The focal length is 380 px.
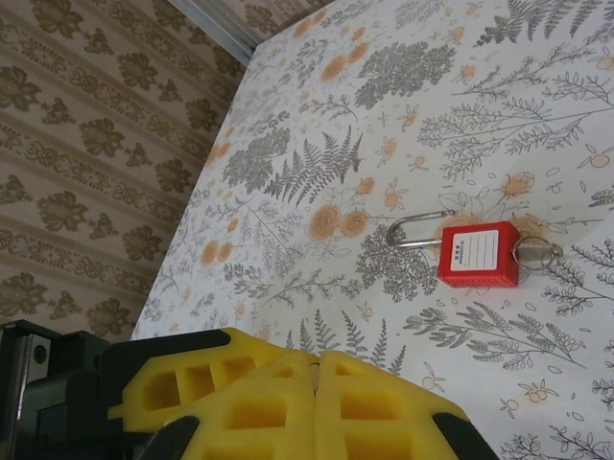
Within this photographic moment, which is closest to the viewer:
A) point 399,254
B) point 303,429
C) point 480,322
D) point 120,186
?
point 303,429

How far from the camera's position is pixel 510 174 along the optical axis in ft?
0.88

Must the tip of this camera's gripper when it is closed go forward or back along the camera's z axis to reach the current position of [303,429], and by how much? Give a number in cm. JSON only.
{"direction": "back", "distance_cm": 3.3}

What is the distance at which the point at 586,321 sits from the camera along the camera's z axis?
204 millimetres

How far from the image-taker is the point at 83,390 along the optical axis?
0.345 ft

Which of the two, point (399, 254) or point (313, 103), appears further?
point (313, 103)

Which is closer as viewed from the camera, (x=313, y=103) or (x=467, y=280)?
(x=467, y=280)

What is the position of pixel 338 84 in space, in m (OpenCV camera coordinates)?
(0.036, -0.185, 0.477)

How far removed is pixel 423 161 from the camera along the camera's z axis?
330 mm

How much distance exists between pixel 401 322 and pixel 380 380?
0.711ft

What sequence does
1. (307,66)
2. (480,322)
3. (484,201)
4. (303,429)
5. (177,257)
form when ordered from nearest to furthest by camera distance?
(303,429) → (480,322) → (484,201) → (307,66) → (177,257)

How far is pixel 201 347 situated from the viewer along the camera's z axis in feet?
0.40

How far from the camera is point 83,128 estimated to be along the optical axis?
62.0 cm

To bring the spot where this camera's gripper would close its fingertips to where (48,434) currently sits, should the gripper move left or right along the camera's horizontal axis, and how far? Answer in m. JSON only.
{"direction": "left", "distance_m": 0.072}

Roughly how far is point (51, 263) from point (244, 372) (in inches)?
24.05

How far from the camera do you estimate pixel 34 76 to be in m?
0.57

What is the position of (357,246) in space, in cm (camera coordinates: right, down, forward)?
(4.3, 1.6, 34.3)

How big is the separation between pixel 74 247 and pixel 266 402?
26.11 inches

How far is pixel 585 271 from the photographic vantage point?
214 millimetres

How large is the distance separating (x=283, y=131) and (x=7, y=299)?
19.10 inches

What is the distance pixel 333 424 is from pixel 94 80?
2.404 feet

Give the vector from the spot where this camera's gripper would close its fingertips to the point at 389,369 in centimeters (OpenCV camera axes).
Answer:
(5.7, 6.6, 17.9)

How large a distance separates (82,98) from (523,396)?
0.72 m

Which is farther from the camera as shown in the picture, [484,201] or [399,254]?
[399,254]

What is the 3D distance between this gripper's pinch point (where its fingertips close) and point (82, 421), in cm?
6.6

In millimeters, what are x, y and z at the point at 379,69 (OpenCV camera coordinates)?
(80, -185, 430)

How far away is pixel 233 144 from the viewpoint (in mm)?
628
